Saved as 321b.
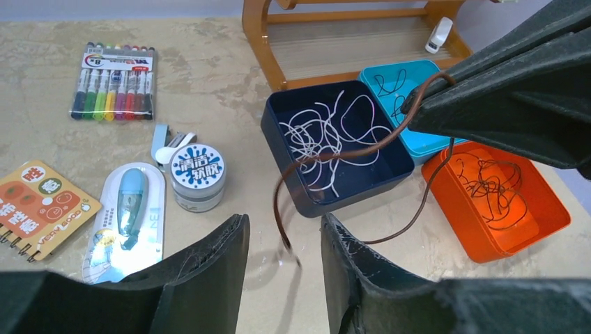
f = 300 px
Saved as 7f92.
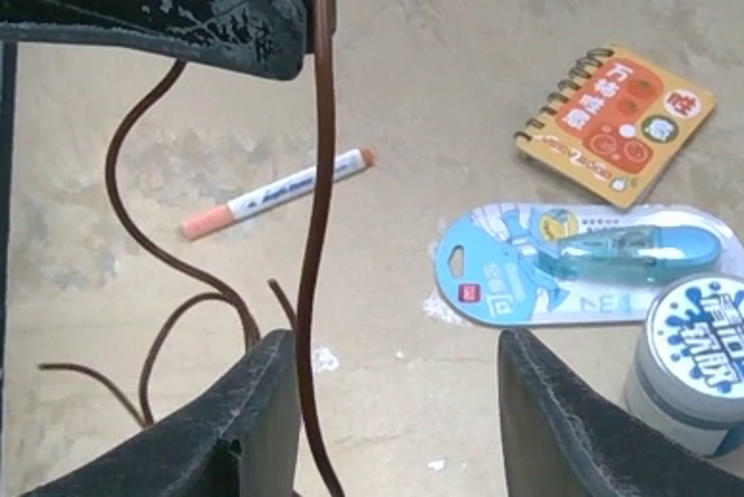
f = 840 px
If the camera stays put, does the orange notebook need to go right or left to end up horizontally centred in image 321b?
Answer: right
